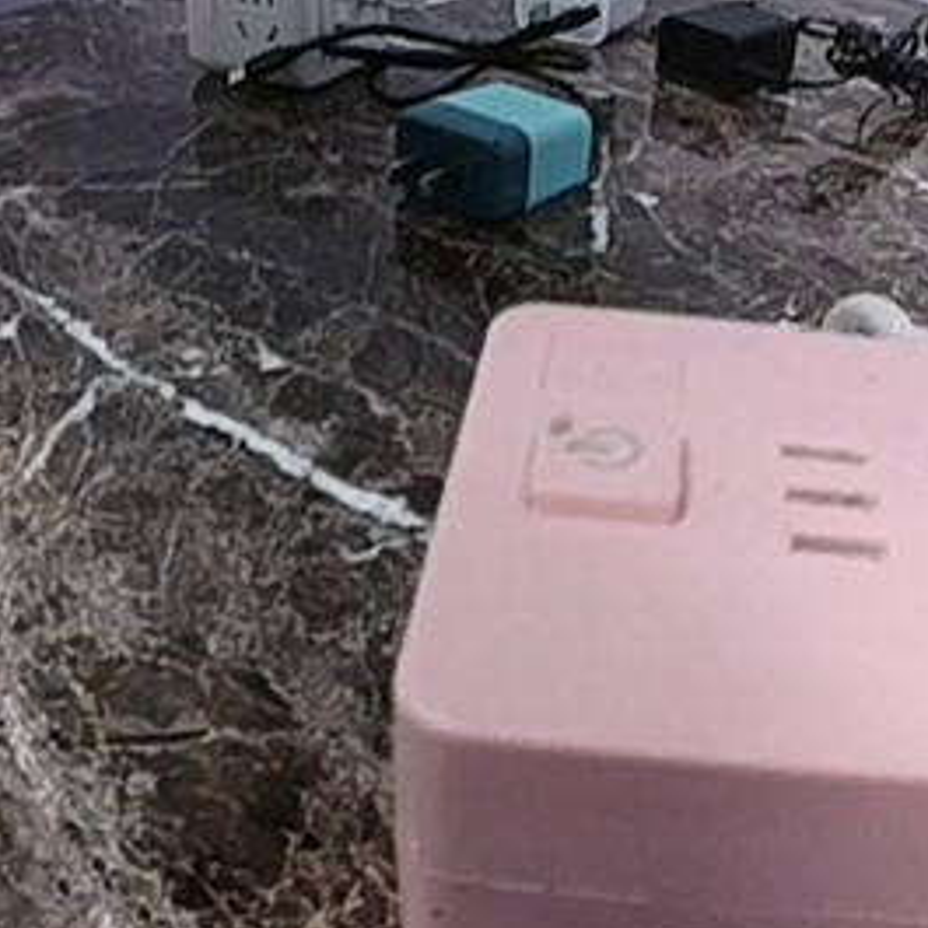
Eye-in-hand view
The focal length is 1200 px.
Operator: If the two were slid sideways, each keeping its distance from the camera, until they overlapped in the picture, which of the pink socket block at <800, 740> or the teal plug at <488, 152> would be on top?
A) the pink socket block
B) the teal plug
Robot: A)
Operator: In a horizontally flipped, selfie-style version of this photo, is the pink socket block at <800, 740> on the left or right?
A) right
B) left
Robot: B)
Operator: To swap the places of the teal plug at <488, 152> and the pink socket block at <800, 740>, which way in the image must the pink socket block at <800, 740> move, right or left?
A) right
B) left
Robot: B)
